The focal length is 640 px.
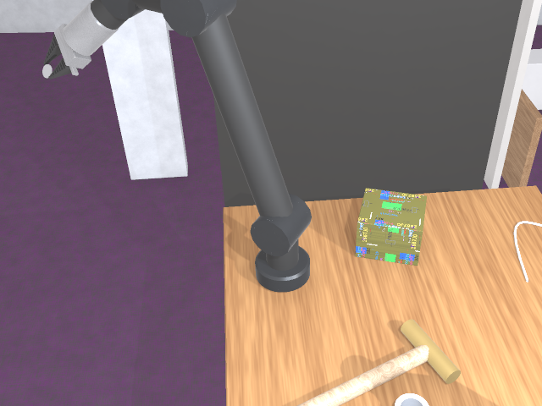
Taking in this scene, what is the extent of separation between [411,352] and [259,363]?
0.226 metres

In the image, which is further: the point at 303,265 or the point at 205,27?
the point at 303,265

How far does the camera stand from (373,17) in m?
1.313

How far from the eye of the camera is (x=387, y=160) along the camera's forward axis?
1542 mm

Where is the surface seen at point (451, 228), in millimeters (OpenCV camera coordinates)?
(337, 48, 1186)

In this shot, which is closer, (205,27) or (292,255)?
(205,27)

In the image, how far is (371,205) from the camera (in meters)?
1.121

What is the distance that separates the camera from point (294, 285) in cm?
106.8

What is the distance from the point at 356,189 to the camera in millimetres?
1592

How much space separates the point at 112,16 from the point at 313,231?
0.506m

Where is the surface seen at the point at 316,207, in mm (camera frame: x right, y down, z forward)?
(88, 9, 1248)

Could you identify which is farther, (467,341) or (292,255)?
(292,255)

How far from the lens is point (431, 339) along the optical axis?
0.961 meters

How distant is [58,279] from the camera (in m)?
2.370

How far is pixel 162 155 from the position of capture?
275.5cm

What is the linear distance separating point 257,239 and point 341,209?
268 mm

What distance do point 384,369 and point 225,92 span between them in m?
0.453

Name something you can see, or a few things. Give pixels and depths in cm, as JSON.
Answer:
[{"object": "hammer", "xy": [392, 369], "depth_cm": 92.0}, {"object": "box", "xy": [390, 226], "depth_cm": 107.5}]
